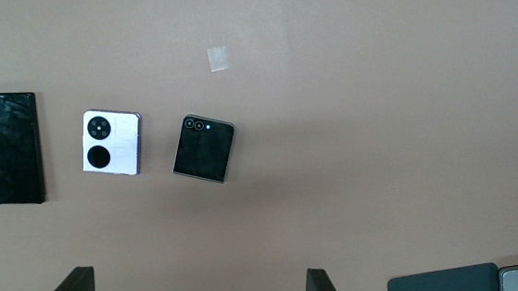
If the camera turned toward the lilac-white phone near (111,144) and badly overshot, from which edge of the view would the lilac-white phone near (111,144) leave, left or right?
right
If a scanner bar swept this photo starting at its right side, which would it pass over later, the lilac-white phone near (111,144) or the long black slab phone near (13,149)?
the long black slab phone
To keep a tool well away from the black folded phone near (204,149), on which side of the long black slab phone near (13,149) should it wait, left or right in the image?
left
